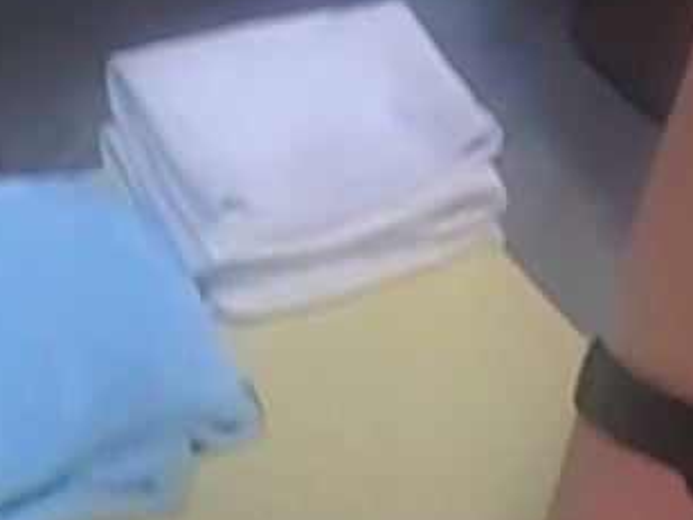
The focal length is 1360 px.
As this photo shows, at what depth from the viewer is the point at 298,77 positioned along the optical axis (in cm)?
73.4

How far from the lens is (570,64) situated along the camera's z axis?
2.160m

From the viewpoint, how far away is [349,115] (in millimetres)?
726

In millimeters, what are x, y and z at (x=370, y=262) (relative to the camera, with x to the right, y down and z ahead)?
(10, 1, 704)

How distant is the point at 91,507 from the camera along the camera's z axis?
583mm

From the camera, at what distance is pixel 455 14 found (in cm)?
212.0

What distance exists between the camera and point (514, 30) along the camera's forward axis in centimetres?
214.4

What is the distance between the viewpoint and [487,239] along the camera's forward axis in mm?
729

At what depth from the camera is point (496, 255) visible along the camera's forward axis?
2.432 feet

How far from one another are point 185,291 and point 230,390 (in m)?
0.068

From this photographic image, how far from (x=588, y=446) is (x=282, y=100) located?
30.7 centimetres

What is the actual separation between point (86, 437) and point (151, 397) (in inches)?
1.54

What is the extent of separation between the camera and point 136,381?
62.3 centimetres

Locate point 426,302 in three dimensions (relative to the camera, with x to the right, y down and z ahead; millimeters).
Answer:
(39, 22, 734)

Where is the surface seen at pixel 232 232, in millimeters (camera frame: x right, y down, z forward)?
(-56, -13, 663)
